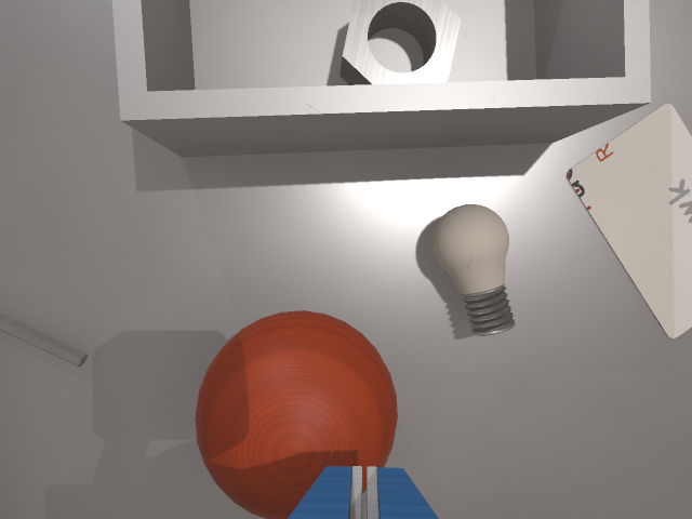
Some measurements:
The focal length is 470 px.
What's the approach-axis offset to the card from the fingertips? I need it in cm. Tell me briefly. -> 10.4 centimeters ahead.
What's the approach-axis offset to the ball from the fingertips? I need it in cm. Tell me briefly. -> 2.2 centimeters ahead.
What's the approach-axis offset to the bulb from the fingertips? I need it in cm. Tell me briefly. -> 7.0 centimeters ahead.
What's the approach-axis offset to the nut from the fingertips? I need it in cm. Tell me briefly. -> 8.7 centimeters ahead.
